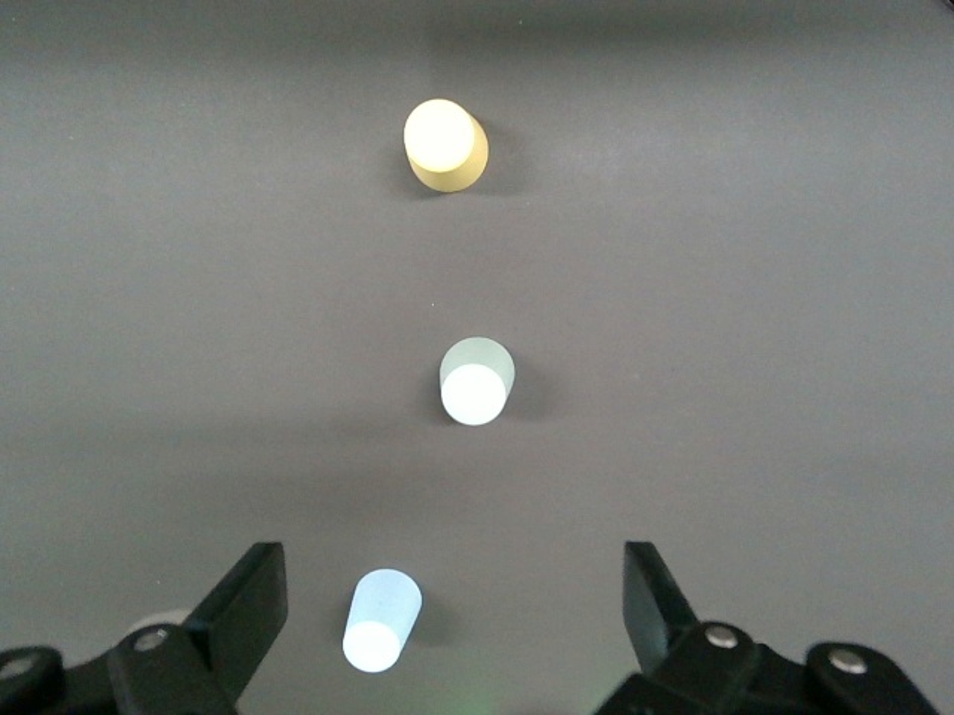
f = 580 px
Which is farther out, the mint cup at (477, 383) or the blue cup at (383, 621)? Answer: The blue cup
how long is the blue cup at (383, 621)
No need to be exact. Answer: Roughly 4 inches
Estimate depth: the yellow cup at (446, 146). No need to be exact. Answer: Roughly 18 inches
Across, is the blue cup at (383, 621) bigger than 2 inches? Answer: Yes
